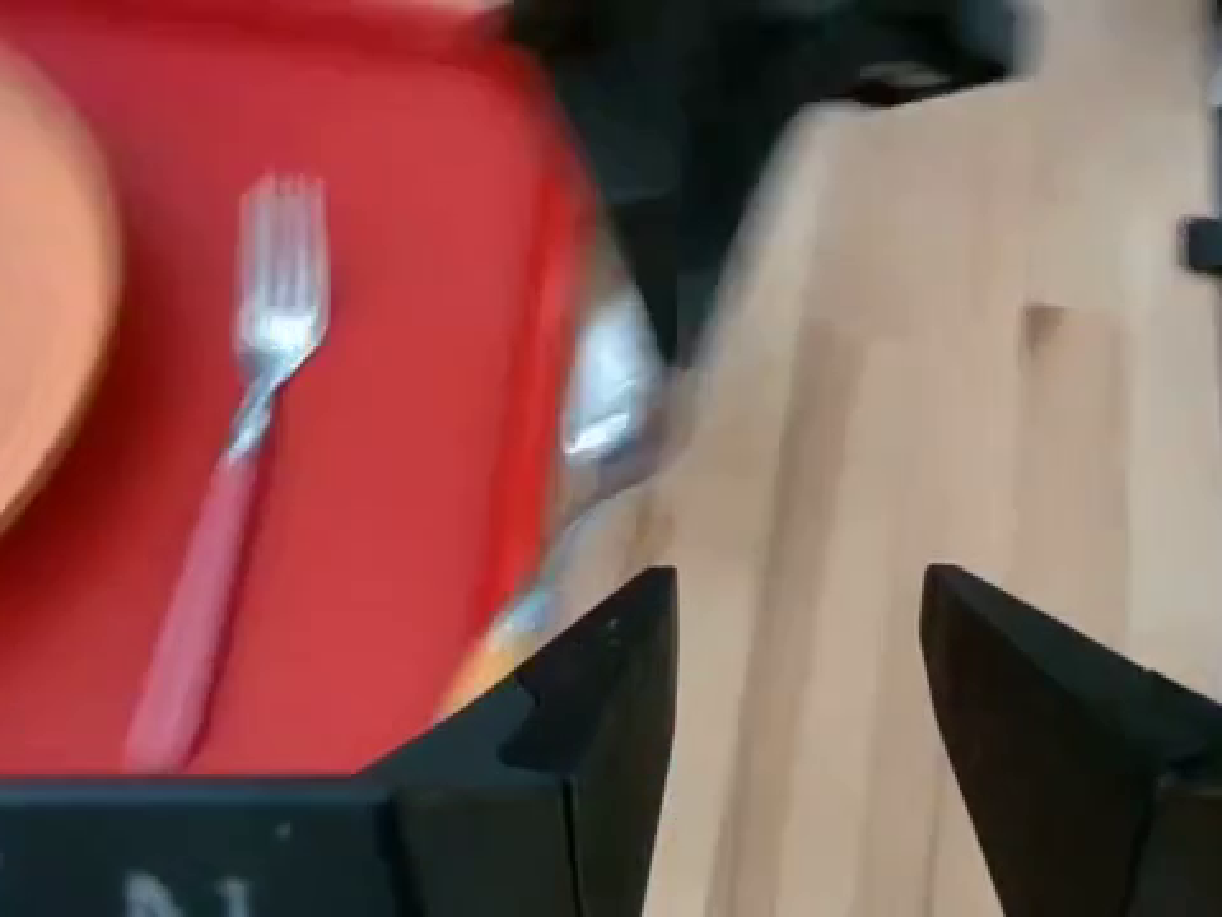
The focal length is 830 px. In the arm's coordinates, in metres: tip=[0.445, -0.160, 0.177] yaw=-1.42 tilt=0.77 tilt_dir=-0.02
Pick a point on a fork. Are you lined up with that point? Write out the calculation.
Fork: at (286, 227)
Spot straight below the gripper: (673, 733)
Error right in the image ≈ -0.149 m
Error up in the image ≈ 0.177 m
Image right, in the arm's axes = (cos(yaw), sin(yaw)) = (cos(-1.42), sin(-1.42)) = (0.150, -0.989)
Image up, in the arm's axes = (-sin(yaw), cos(yaw)) = (0.989, 0.150)
Move = error right × image right + error up × image up = -0.149 × (0.150, -0.989) + 0.177 × (0.989, 0.150) = (0.153, 0.174) m
Target = tip + move = (0.445, -0.160) + (0.153, 0.174) = (0.598, 0.014) m
Distance to move = √(0.153² + 0.174²) = 0.232 m
Lined up (within 0.02 m)? 0.232 ≥ 0.02, so no
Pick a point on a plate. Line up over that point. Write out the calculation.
Plate: at (8, 199)
Spot straight below the gripper: (673, 733)
Error right in the image ≈ -0.236 m
Error up in the image ≈ 0.171 m
Image right, in the arm's axes = (cos(yaw), sin(yaw)) = (cos(-1.42), sin(-1.42)) = (0.150, -0.989)
Image up, in the arm's axes = (-sin(yaw), cos(yaw)) = (0.989, 0.150)
Move = error right × image right + error up × image up = -0.236 × (0.150, -0.989) + 0.171 × (0.989, 0.150) = (0.134, 0.259) m
Target = tip + move = (0.445, -0.160) + (0.134, 0.259) = (0.579, 0.099) m
Distance to move = √(0.134² + 0.259²) = 0.292 m
Lined up to begin with (within 0.02 m)? 0.292 ≥ 0.02, so no
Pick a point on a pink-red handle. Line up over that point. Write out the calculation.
Pink-red handle: at (166, 727)
Spot straight below the gripper: (673, 733)
Error right in the image ≈ -0.153 m
Error up in the image ≈ -0.001 m
Image right, in the arm's axes = (cos(yaw), sin(yaw)) = (cos(-1.42), sin(-1.42)) = (0.150, -0.989)
Image up, in the arm's axes = (-sin(yaw), cos(yaw)) = (0.989, 0.150)
Move = error right × image right + error up × image up = -0.153 × (0.150, -0.989) + (-0.001) × (0.989, 0.150) = (-0.024, 0.151) m
Target = tip + move = (0.445, -0.160) + (-0.024, 0.151) = (0.421, -0.009) m
Distance to move = √((-0.024)² + 0.151²) = 0.153 m
Lined up to begin with (within 0.02 m)? 0.153 ≥ 0.02, so no
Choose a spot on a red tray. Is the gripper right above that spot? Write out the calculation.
Red tray: at (370, 98)
Spot straight below the gripper: (673, 733)
Error right in the image ≈ -0.130 m
Error up in the image ≈ 0.245 m
Image right, in the arm's axes = (cos(yaw), sin(yaw)) = (cos(-1.42), sin(-1.42)) = (0.150, -0.989)
Image up, in the arm's axes = (-sin(yaw), cos(yaw)) = (0.989, 0.150)
Move = error right × image right + error up × image up = -0.130 × (0.150, -0.989) + 0.245 × (0.989, 0.150) = (0.223, 0.165) m
Target = tip + move = (0.445, -0.160) + (0.223, 0.165) = (0.668, 0.005) m
Distance to move = √(0.223² + 0.165²) = 0.277 m
Lined up (within 0.02 m)? 0.277 ≥ 0.02, so no
